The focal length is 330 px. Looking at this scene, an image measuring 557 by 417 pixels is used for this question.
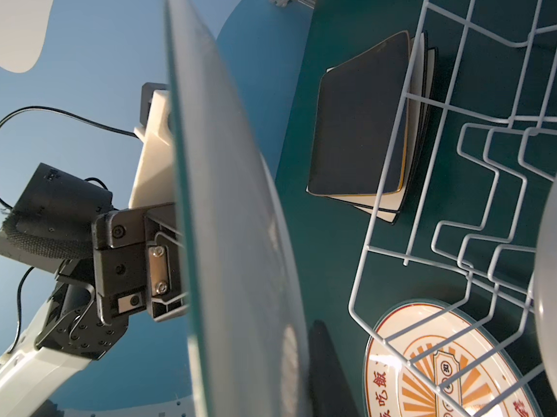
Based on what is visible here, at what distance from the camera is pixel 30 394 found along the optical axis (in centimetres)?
37.4

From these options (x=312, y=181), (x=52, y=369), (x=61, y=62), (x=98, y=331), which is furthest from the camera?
(x=61, y=62)

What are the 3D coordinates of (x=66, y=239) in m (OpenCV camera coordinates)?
(-0.164, 0.020, 0.259)

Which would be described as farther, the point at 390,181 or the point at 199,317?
the point at 390,181

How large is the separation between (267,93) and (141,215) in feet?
2.07

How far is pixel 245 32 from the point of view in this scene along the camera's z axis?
715 millimetres

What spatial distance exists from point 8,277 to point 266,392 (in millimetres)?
801

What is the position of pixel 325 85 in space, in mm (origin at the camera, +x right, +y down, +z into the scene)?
(83, -205, 545)

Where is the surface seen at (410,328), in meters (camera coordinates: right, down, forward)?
(0.135, 0.111, 0.354)

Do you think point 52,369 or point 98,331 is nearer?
point 98,331

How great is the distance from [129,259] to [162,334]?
2.253 ft

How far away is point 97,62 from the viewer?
621 mm

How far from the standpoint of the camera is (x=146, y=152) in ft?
0.69

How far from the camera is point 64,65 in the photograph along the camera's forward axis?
0.60 m

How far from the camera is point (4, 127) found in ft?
1.95

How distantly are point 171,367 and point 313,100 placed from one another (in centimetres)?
68.4

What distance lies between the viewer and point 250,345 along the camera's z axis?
68mm

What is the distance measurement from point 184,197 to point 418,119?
1.235 feet

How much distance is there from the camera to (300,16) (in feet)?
2.47

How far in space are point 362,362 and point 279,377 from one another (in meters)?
0.44

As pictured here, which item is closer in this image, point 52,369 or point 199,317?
point 199,317

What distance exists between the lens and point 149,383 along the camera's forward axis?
0.84 metres

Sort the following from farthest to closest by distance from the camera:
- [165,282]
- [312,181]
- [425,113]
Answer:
1. [312,181]
2. [425,113]
3. [165,282]
